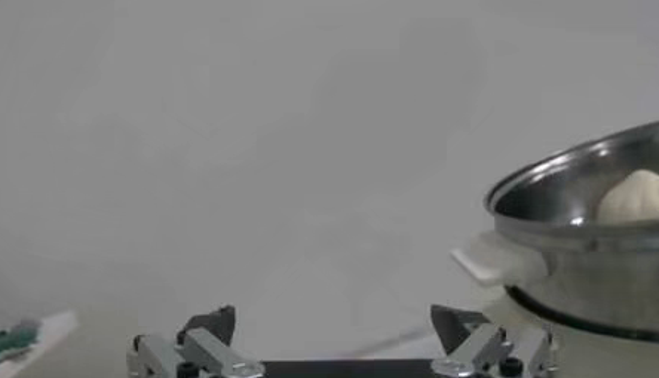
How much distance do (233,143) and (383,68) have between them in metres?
0.22

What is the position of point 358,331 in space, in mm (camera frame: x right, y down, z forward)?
(41, 206, 703)

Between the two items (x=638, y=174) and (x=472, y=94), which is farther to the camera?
(x=472, y=94)

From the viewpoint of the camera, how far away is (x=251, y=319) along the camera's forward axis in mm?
694

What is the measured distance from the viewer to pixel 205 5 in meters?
0.64

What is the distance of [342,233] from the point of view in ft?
2.24

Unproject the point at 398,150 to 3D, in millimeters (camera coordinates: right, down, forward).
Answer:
(93, -52, 667)

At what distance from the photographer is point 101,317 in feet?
2.25

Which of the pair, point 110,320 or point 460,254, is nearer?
point 460,254

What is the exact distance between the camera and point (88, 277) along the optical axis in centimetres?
67.8

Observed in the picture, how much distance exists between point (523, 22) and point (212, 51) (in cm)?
40.8

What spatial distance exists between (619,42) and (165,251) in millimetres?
670

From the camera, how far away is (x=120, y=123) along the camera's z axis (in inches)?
25.72

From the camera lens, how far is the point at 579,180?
1.620ft

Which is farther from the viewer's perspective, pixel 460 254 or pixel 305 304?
pixel 305 304

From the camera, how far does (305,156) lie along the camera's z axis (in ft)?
2.18

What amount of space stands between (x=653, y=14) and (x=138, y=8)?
0.67 metres

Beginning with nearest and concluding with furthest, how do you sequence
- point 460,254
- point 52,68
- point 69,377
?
point 460,254, point 52,68, point 69,377

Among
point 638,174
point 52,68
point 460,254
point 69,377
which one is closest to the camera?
point 460,254

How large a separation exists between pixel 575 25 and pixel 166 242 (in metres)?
0.62

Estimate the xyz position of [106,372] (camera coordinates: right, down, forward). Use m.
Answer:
(-0.330, 0.272, 0.697)

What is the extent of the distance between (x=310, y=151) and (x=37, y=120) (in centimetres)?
37.7

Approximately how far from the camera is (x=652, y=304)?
0.915 ft
